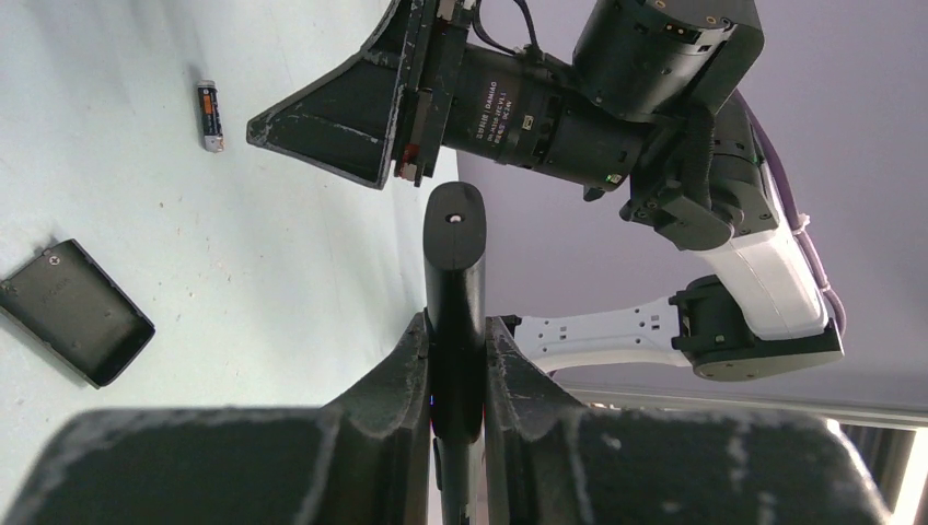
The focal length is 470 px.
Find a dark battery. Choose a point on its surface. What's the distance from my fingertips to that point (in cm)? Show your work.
Where the fingertips would meet: at (462, 323), depth ≈ 14.9 cm
Dark battery: at (213, 142), depth ≈ 29.5 cm
Forward = object depth - fingertip depth = 29.5 - 14.9 = 14.6 cm
Right of the fingertips ≈ -15.8 cm
Down from the fingertips ≈ -9.5 cm
Total distance = √(forward² + right² + down²) = √(14.6² + (-15.8)² + (-9.5)²) = 23.5 cm
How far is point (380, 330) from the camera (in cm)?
53.4
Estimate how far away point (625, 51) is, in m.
0.20
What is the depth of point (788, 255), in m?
0.31
